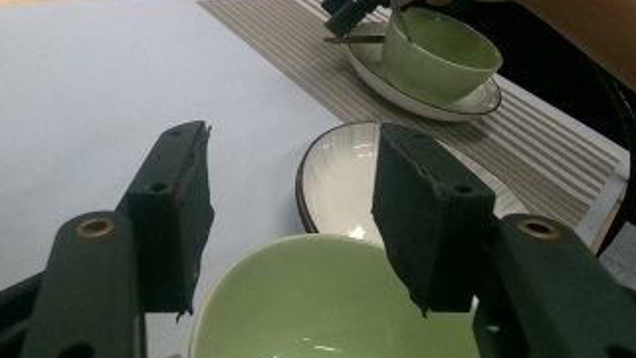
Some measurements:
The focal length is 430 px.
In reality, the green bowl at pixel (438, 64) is 10.6 cm wide.
